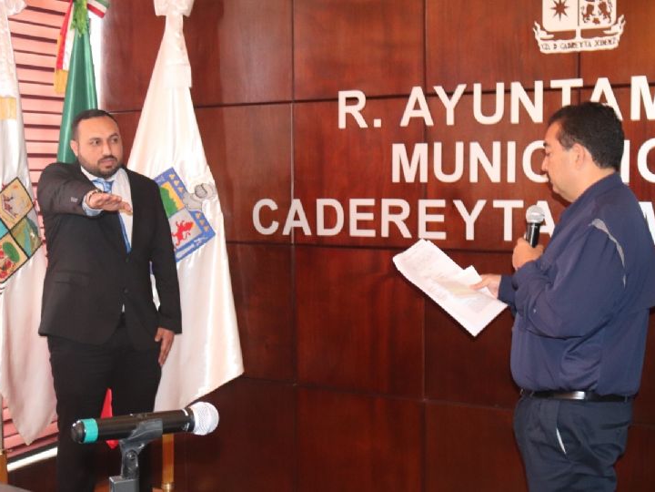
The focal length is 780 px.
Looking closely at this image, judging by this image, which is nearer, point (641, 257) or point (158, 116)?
point (641, 257)

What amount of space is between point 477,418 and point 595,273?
53.7 inches

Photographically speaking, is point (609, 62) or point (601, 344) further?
point (609, 62)

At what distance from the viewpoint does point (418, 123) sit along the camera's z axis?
11.2ft

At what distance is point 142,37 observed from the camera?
4052mm

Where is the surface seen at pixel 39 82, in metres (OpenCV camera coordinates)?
(-1.50, -0.85, 4.14)

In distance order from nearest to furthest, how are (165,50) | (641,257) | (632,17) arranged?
1. (641,257)
2. (632,17)
3. (165,50)

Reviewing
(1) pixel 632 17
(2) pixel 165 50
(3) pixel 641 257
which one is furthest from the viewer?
(2) pixel 165 50

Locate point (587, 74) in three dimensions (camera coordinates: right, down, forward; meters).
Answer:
(1.04, -0.69, 3.06)

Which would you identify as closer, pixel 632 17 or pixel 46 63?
pixel 632 17

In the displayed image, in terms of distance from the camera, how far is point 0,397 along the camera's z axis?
3.63 meters

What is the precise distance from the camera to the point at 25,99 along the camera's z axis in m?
4.09

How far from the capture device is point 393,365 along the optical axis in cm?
355

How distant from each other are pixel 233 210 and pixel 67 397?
119 centimetres

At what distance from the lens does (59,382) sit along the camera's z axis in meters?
3.28

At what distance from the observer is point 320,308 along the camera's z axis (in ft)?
12.2

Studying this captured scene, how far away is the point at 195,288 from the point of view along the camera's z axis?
3.77 m

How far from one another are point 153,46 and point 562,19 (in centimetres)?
207

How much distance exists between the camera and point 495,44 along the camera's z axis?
3225mm

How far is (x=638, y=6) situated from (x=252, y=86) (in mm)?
1784

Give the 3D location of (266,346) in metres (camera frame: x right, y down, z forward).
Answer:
(-0.30, 0.50, 3.88)

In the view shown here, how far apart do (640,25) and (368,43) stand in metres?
1.16

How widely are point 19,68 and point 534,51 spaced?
2.57m
